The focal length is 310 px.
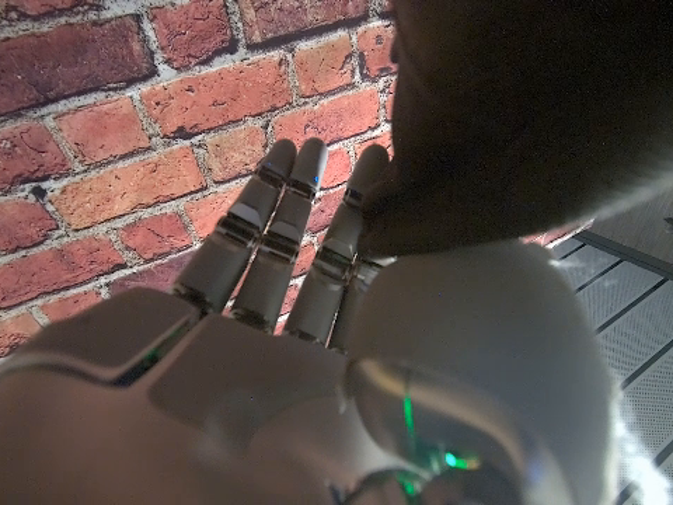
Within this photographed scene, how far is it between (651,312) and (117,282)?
2219mm

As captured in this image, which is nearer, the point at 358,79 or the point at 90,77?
the point at 90,77

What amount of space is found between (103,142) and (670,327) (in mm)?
2227

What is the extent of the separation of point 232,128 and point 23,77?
0.22 m

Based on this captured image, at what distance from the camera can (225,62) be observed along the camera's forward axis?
0.41 m

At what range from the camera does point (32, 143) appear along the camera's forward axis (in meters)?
0.36

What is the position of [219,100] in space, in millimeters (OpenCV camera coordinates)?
(-157, -188, 419)

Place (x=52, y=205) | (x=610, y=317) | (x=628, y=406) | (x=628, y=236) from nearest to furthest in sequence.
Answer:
(x=52, y=205) < (x=628, y=406) < (x=610, y=317) < (x=628, y=236)

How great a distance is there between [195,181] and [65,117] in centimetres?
15.3

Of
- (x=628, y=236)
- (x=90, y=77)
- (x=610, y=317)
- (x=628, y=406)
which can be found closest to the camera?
(x=90, y=77)

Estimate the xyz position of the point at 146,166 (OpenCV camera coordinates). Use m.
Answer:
(-0.257, -0.107, 0.416)

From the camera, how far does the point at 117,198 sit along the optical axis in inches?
16.46

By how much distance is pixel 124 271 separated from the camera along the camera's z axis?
18.23 inches

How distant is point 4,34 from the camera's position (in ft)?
1.04

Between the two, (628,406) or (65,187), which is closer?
(65,187)

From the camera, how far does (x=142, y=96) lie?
38.4 centimetres

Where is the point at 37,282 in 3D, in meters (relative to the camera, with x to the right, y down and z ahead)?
(-0.425, 0.040, 0.427)

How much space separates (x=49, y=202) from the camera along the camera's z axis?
1.289 feet

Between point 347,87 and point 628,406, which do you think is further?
point 628,406

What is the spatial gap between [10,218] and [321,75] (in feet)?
1.46

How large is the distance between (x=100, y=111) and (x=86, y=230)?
0.494 ft

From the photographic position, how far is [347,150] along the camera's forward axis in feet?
1.73

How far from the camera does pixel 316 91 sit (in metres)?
0.46
